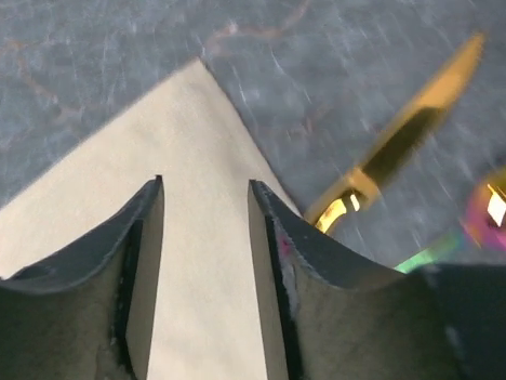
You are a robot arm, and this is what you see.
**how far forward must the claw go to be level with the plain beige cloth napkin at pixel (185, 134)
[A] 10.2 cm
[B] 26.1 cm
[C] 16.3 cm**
[A]

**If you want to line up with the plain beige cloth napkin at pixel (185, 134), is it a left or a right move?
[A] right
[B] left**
[B]

